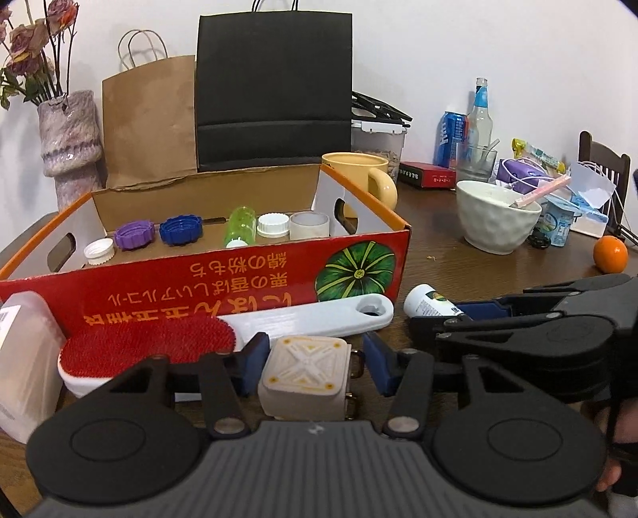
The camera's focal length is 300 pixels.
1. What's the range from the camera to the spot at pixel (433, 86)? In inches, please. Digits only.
21.4
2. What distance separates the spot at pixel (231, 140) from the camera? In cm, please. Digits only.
43.7
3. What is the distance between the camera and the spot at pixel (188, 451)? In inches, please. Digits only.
1.9
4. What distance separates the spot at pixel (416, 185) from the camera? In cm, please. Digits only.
56.5
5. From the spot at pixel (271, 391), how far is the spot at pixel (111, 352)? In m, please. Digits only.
0.108
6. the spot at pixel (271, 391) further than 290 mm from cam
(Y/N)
N
